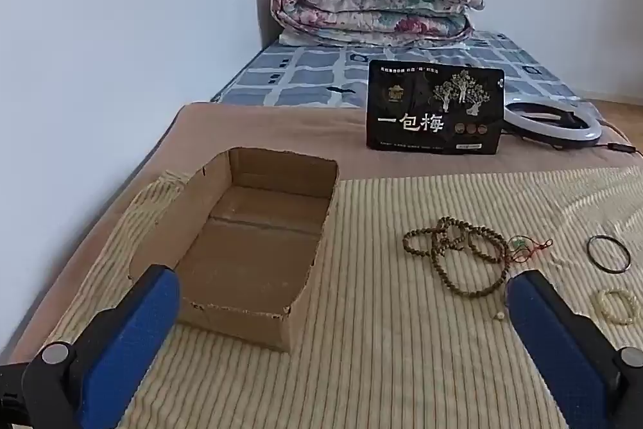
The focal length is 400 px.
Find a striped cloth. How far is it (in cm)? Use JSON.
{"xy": [372, 370], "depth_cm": 32.0}
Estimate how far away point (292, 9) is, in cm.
129.8
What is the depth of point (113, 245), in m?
0.440
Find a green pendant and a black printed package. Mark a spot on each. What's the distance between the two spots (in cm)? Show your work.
Green pendant: pixel (529, 249), depth ≈ 44.4 cm
Black printed package: pixel (436, 106), depth ≈ 64.8 cm
Offset across the image ≈ 21.3 cm
Depth offset = 64.8 - 44.4 = 20.4 cm
Distance = √(offset across the image² + depth offset²) = √(21.3² + 20.4²) = 29.5 cm
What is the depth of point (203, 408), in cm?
27.5
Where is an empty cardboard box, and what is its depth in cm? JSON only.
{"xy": [250, 248], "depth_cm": 45.0}
